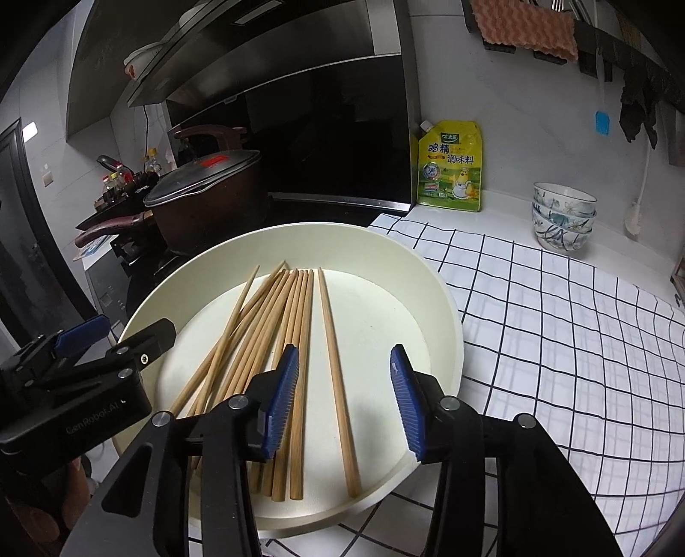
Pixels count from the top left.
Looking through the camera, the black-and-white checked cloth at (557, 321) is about 229 mm away.
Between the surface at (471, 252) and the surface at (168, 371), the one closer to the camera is the surface at (168, 371).
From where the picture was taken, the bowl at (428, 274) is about 199 mm away.
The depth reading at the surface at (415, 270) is 218 mm.
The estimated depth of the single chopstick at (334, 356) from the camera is 212 mm.
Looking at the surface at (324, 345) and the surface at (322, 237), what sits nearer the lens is the surface at (324, 345).
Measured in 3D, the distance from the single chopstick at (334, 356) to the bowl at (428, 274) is 100 mm.
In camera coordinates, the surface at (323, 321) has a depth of 248 mm.
